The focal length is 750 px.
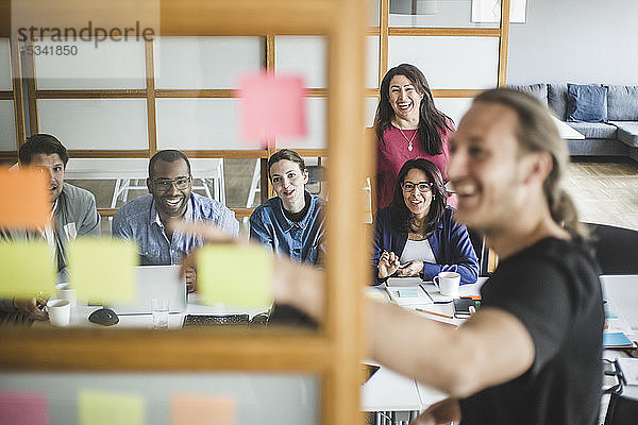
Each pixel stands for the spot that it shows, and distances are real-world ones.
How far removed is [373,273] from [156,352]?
2154 millimetres

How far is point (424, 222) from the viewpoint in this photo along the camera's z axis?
2.77m

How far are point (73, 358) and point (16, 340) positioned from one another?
0.05 metres

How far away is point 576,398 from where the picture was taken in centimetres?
103

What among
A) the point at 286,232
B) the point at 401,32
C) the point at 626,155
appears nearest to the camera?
the point at 286,232

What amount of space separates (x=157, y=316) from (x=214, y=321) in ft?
0.30

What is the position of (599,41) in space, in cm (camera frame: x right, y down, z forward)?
(330, -201, 879)

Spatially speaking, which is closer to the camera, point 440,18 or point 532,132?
point 532,132

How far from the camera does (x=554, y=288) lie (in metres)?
0.90

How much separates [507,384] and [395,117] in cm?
243

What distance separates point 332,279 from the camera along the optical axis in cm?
56

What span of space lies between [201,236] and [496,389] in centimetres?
54

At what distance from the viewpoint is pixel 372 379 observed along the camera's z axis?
195 cm

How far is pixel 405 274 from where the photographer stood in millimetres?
2682

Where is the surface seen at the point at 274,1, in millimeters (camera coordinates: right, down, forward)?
(-31, -148, 522)

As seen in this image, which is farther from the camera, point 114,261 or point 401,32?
point 401,32

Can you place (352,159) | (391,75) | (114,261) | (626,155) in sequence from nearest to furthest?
(352,159), (114,261), (391,75), (626,155)

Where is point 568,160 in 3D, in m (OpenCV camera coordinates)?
(0.35, -0.07, 1.05)

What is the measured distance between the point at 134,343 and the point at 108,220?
0.64 feet

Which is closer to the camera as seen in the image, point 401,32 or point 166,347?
point 166,347

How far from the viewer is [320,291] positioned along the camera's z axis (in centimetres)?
58

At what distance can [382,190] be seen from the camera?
3.30 metres

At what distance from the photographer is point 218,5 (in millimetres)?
528
